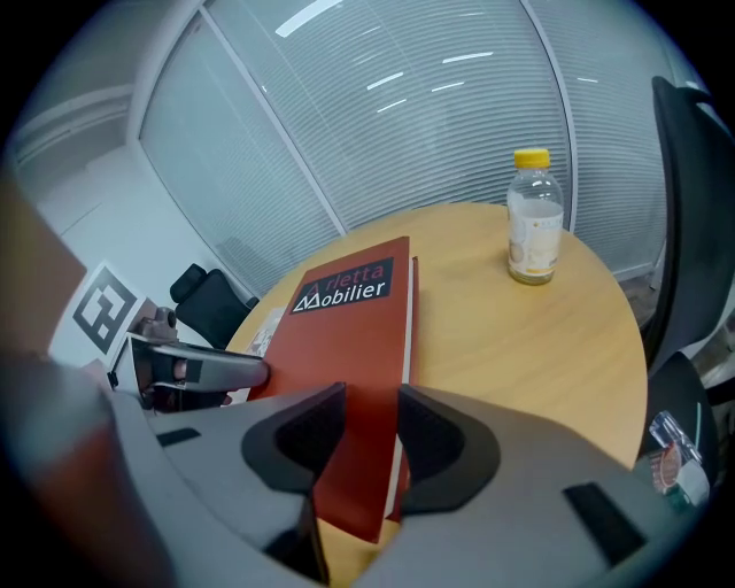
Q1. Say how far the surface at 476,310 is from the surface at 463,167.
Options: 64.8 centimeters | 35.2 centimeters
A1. 64.8 centimeters

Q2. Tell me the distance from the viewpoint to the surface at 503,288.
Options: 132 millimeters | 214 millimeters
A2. 214 millimeters

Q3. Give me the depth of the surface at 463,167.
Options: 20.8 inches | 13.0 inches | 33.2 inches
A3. 20.8 inches

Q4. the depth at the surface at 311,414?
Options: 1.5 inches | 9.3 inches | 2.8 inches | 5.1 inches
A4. 2.8 inches

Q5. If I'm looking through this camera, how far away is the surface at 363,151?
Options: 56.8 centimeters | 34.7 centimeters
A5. 56.8 centimeters

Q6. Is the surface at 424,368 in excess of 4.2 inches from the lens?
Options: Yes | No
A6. Yes

